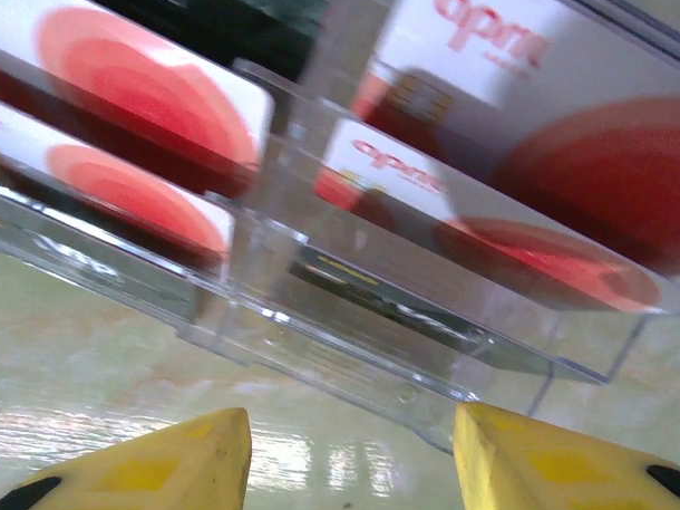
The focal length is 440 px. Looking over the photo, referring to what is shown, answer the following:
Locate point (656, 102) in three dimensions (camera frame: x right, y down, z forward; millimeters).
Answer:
(52, -25, 70)

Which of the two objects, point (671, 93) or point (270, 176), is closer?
point (671, 93)

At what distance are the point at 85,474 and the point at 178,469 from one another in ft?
0.04

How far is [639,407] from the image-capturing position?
0.637 ft

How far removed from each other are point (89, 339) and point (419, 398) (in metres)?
0.14

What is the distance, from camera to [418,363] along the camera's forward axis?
183 millimetres

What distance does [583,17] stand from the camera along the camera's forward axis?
6.4cm

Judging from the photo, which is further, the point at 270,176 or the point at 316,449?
the point at 316,449

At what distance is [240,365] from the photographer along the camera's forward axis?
179 millimetres

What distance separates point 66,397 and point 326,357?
106 mm

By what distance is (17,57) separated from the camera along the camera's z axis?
99 mm

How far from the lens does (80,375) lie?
0.17 m

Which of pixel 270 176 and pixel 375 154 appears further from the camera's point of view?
pixel 270 176

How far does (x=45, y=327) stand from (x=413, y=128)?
0.542ft

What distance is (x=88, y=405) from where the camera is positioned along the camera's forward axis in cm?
17.6

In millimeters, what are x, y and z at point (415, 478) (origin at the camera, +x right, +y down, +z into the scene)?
(33, 98, 189)

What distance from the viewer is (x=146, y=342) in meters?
0.17
